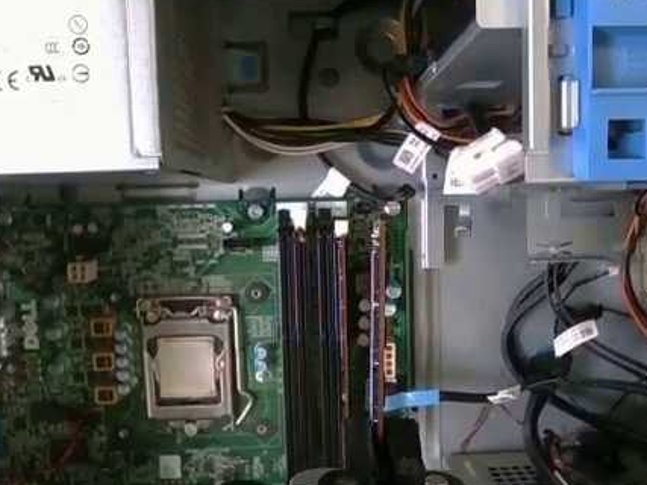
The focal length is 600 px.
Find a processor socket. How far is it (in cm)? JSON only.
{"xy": [190, 334], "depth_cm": 31.6}
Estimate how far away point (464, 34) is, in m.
0.189
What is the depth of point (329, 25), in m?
0.314
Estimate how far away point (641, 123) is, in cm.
16.5
